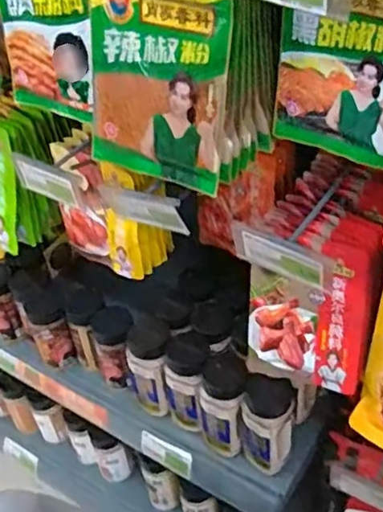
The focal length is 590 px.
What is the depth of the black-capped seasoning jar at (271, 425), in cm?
72.9
